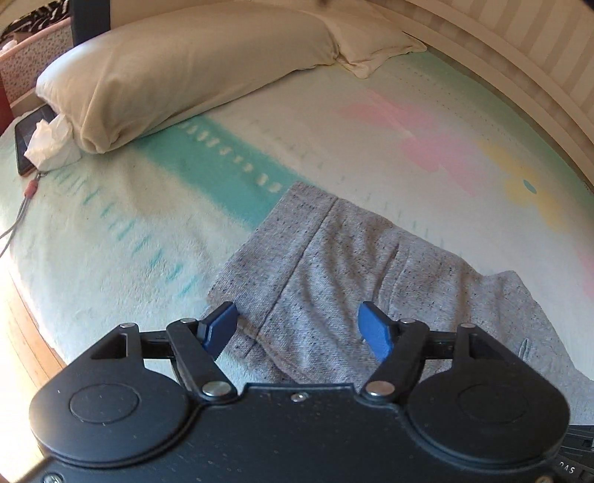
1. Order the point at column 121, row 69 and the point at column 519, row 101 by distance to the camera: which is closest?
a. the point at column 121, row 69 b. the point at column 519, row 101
a. the point at column 121, row 69
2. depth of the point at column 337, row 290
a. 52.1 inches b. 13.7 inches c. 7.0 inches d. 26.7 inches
c. 7.0 inches
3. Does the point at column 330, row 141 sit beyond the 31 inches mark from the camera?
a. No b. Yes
a. No
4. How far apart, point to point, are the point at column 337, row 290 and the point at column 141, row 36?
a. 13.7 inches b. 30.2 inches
a. 13.7 inches
